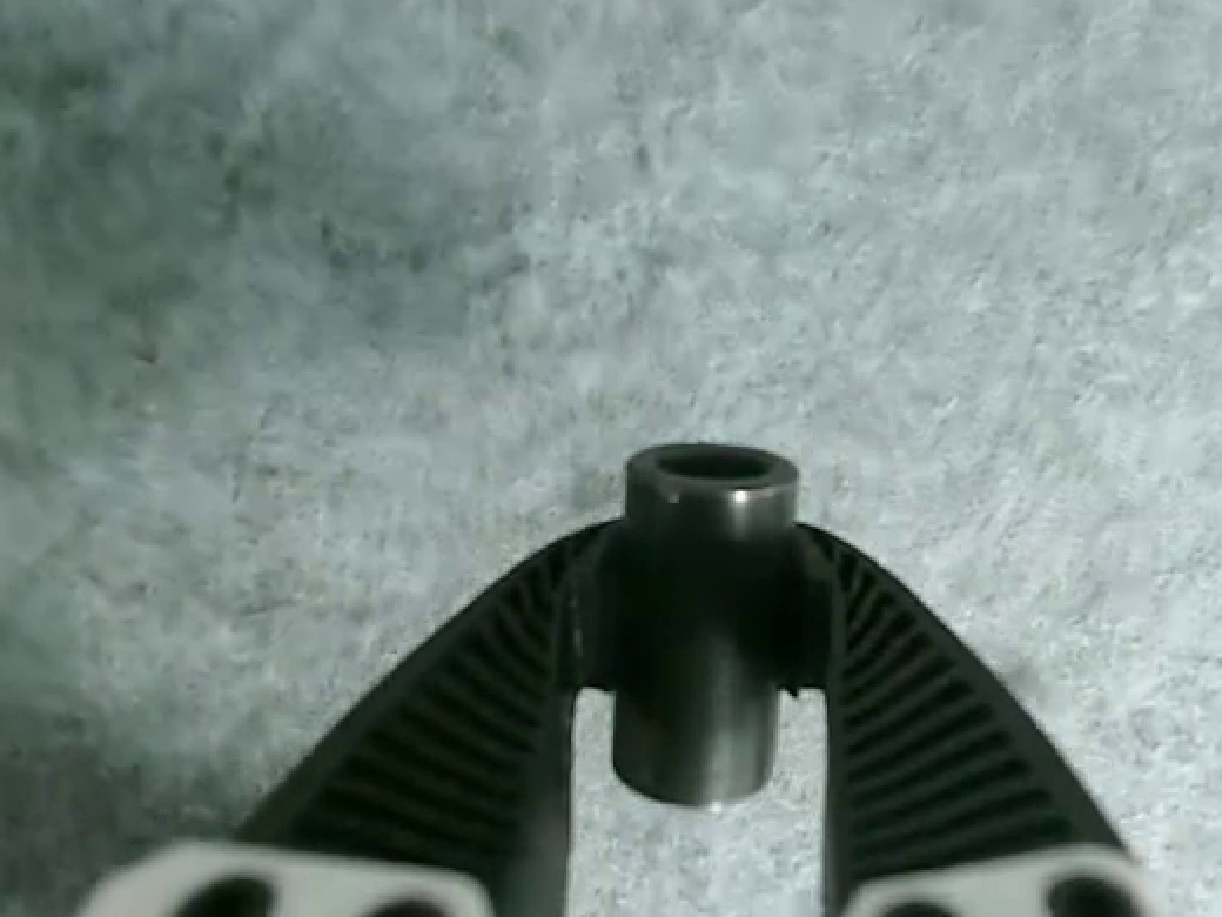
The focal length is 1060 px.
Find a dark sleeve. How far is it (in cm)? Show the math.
Location: (701, 692)
Endpoints: (703, 445), (703, 805)
Apparent size = 805 − 445 = 360 px
Physical size ≈ 4.1 cm
Distance from the camera = focal length × physical size ÷ apparent size = 1060 × 4.1 ÷ 360 = 12.1 cm
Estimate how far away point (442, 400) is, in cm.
19.1
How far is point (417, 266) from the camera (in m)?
0.19
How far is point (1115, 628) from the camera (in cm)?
21.7
